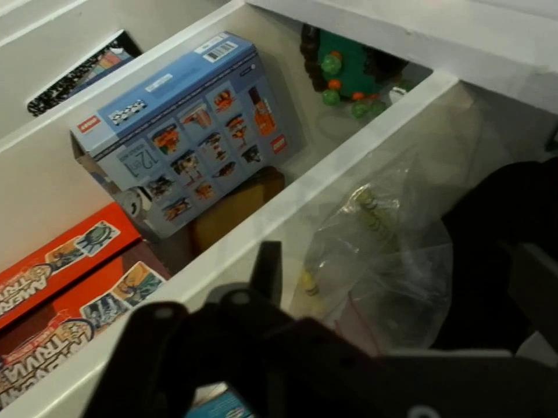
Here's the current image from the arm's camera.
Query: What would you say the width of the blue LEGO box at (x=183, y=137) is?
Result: 0.195 metres
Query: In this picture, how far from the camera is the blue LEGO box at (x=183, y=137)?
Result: 0.428 metres
